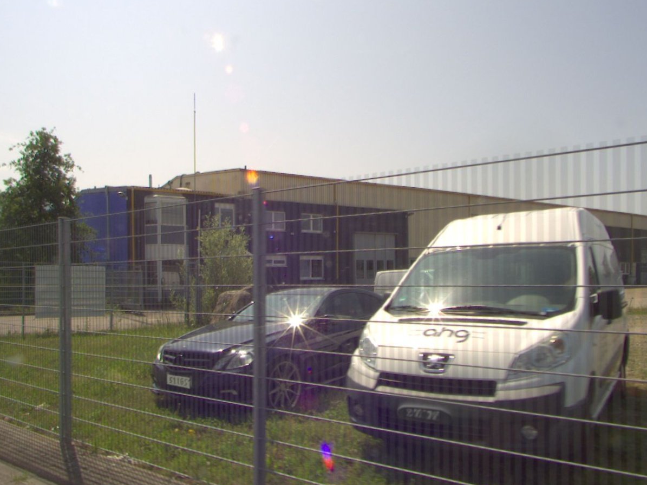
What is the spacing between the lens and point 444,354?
3979mm

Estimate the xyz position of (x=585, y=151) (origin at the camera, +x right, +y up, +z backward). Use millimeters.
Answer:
(1189, 394, -2567)

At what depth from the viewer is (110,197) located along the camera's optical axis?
3264 cm

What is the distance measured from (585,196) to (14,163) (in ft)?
110

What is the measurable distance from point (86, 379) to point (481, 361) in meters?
5.92

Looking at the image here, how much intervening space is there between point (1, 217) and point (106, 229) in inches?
260

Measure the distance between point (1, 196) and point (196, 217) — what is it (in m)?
10.9

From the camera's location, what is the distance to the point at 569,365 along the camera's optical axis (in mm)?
3722

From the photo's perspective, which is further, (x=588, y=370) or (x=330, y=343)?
(x=588, y=370)

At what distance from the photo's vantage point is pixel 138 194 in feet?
98.8

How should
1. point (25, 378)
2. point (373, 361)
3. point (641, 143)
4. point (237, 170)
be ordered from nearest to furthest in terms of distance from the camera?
point (641, 143) → point (373, 361) → point (25, 378) → point (237, 170)

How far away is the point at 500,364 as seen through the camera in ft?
12.2

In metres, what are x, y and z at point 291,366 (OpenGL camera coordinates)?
(-0.38, -1.37, -6.03)

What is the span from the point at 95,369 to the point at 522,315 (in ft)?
22.1

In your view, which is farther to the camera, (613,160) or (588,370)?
(588,370)

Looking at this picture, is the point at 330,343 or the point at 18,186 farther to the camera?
the point at 18,186

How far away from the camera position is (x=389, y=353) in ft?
13.8

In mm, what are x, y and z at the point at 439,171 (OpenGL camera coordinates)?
(605, 355, -2906)

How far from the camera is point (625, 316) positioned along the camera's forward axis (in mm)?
4548

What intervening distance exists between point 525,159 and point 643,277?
3022 inches

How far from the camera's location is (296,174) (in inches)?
1454

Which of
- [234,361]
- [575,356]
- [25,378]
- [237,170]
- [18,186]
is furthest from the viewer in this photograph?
[237,170]

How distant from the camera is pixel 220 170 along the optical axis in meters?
36.7
